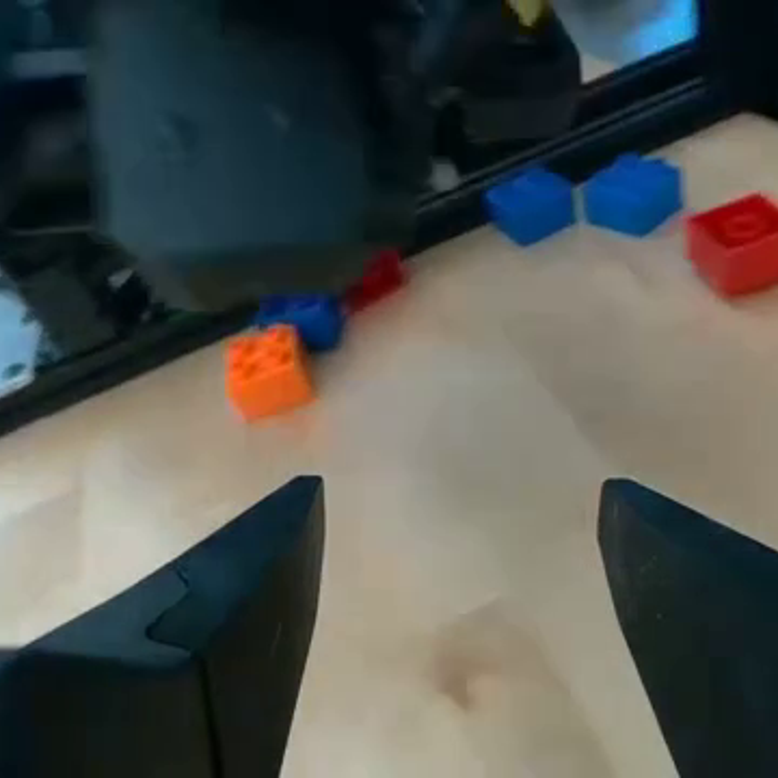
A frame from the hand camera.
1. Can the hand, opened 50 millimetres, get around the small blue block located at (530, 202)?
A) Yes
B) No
A
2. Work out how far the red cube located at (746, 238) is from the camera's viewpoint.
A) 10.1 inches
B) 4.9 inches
A
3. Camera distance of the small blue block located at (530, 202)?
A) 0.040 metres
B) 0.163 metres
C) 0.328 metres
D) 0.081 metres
C
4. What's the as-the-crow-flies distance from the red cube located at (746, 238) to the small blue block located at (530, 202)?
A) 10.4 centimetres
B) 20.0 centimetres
A
